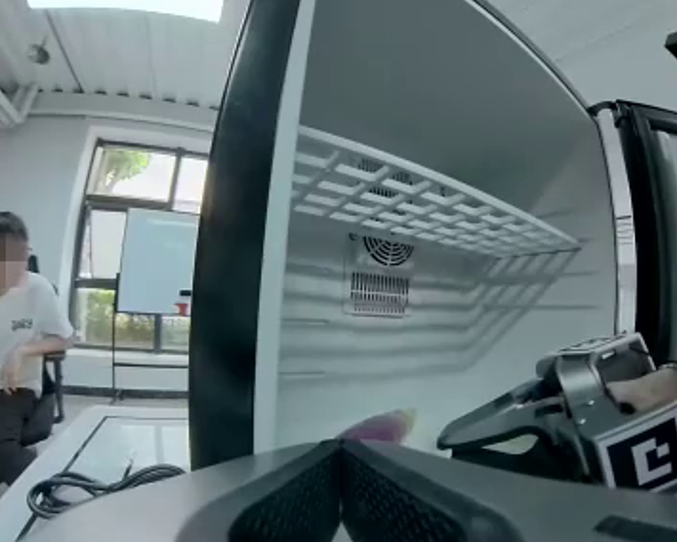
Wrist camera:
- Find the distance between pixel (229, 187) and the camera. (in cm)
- Roughly 9.4 cm.
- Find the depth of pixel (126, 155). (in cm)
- Roughly 272.3 cm from the viewpoint.
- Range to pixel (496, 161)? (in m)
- I'd say 0.391 m.
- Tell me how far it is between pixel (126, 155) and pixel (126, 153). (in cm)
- Around 2.2 cm.
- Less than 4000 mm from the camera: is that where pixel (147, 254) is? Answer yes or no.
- Yes.
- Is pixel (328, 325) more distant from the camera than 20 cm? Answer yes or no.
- Yes.
